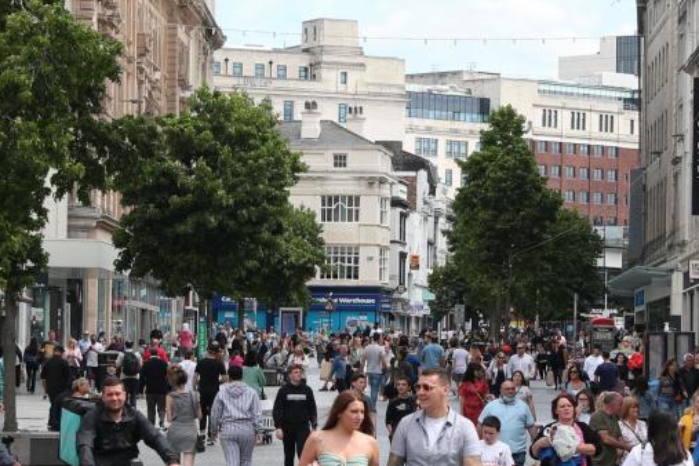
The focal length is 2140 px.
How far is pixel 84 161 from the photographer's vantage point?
32.1 meters

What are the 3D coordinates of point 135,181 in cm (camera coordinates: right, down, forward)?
(-325, -79, 3244)

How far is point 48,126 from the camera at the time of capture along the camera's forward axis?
30.4 meters

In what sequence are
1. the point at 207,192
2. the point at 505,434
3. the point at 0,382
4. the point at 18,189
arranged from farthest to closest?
the point at 207,192 → the point at 0,382 → the point at 18,189 → the point at 505,434

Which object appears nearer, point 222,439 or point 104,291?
point 222,439

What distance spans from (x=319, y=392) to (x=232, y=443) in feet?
124

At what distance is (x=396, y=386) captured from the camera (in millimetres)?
25367

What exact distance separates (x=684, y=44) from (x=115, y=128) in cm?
5007

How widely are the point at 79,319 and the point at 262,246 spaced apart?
828 centimetres

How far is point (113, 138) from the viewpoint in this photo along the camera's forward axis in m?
32.0

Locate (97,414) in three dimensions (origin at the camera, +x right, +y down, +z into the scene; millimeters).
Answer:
(-1725, 1239, 14533)

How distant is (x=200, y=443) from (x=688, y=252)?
4116 cm

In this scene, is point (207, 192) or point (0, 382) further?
point (207, 192)

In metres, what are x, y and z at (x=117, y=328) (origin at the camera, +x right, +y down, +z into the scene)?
(-8.34, 3.45, 76.60)

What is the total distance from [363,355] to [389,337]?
21.5 metres

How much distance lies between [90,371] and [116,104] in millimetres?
28053

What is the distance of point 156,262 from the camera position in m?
67.7

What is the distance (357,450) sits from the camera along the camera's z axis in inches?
455

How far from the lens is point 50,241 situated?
2286 inches

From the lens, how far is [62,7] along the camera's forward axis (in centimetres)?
3136

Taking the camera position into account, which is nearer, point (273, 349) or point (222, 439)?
point (222, 439)

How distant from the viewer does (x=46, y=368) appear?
3550cm

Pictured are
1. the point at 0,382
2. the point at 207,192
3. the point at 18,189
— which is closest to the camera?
the point at 18,189
